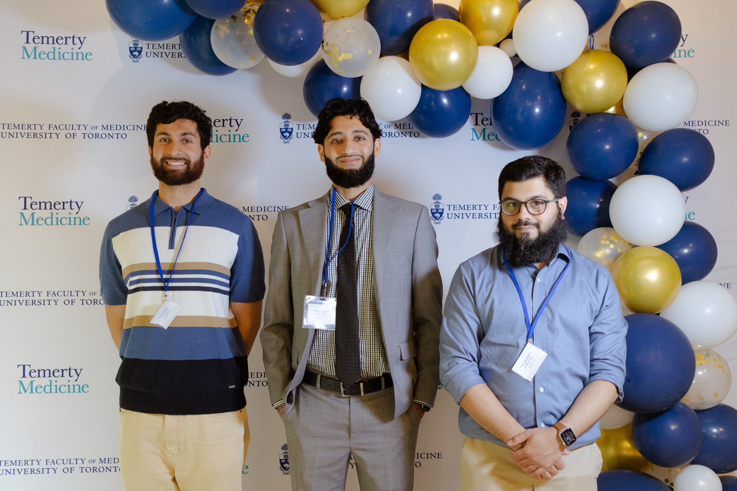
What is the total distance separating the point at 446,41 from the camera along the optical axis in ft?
7.15

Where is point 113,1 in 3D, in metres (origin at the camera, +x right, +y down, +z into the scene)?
(-1.13, -1.08, 2.19)

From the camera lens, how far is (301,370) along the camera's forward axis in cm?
196

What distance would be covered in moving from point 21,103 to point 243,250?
5.88 ft

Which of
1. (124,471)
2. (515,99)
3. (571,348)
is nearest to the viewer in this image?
(571,348)

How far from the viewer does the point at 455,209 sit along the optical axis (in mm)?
2828

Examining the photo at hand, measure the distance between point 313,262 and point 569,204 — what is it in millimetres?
1347

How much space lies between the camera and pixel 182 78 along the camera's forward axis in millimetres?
2824

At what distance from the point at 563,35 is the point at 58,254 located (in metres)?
2.89

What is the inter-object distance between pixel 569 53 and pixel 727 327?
1465 millimetres

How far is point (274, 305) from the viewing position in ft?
6.83

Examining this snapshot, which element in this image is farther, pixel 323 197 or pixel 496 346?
pixel 323 197

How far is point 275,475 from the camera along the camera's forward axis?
281 cm

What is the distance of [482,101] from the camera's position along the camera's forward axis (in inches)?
109

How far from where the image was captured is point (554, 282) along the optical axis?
1.75 metres

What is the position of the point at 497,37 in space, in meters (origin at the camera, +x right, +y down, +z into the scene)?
(0.62, -1.01, 2.39)

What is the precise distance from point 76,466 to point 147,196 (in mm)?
1571

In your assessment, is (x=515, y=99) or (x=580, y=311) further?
(x=515, y=99)

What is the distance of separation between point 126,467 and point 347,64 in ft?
6.44

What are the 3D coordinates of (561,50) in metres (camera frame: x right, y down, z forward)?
(0.88, -0.89, 2.25)

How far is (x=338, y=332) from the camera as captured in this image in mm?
1945

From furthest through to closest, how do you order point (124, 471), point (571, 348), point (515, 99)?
point (515, 99)
point (124, 471)
point (571, 348)

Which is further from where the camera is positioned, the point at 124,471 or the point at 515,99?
the point at 515,99
